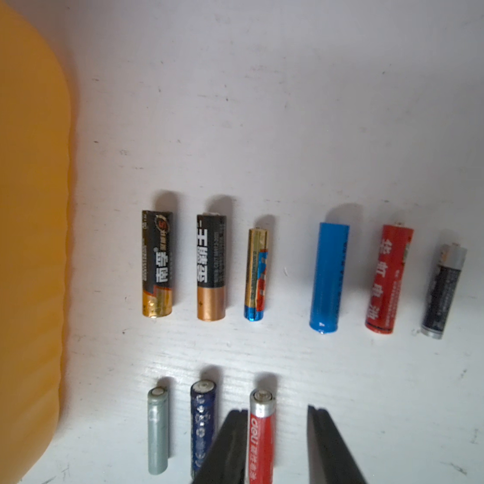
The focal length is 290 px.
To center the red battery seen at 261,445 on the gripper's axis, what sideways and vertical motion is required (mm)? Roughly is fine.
6mm to the left, 56mm down.
